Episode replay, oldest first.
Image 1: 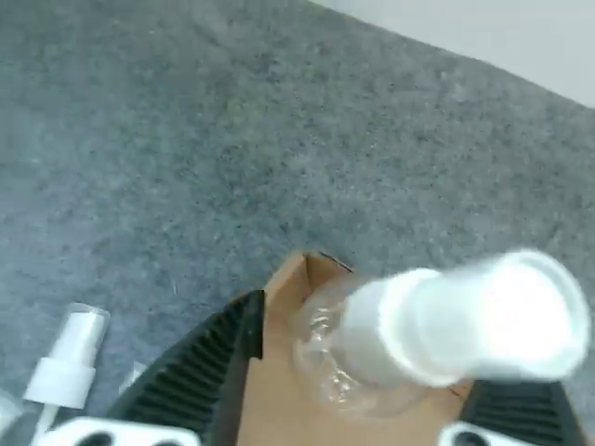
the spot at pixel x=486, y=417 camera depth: 7.9 cm
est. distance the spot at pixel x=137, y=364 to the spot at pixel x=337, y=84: 18.9 cm
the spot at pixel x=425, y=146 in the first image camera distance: 24.2 cm
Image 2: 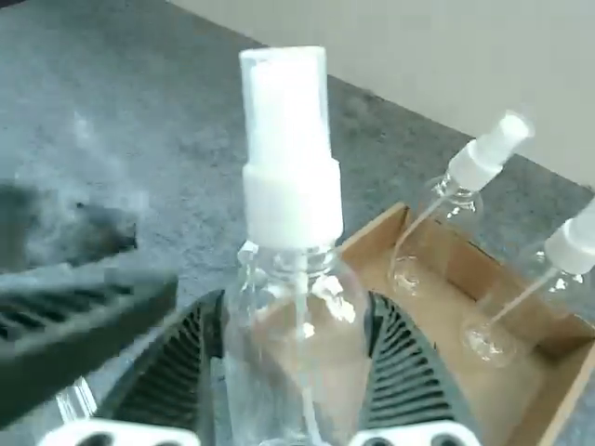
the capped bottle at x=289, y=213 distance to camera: 8.7 cm
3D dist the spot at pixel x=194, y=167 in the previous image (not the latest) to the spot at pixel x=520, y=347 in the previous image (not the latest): 20.0 cm
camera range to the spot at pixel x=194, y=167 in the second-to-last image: 23.0 cm
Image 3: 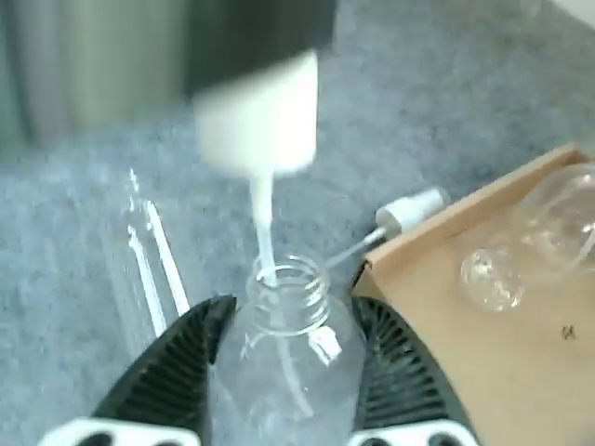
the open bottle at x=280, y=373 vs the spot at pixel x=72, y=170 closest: the open bottle at x=280, y=373
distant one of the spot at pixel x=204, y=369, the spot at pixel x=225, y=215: the spot at pixel x=225, y=215
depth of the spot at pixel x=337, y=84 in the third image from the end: 25.7 cm
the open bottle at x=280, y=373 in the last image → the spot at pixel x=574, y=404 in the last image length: 19.0 cm
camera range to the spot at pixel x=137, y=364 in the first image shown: 19.0 cm
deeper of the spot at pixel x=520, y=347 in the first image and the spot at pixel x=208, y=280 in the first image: the spot at pixel x=208, y=280 in the first image
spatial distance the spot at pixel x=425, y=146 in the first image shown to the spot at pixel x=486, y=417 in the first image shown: 18.6 cm
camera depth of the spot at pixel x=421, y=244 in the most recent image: 21.8 cm
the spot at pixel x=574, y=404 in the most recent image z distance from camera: 21.2 cm
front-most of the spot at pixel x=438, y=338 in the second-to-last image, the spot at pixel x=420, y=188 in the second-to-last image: the spot at pixel x=438, y=338 in the second-to-last image
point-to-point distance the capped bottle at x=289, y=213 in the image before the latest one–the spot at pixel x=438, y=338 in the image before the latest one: 23.0 cm
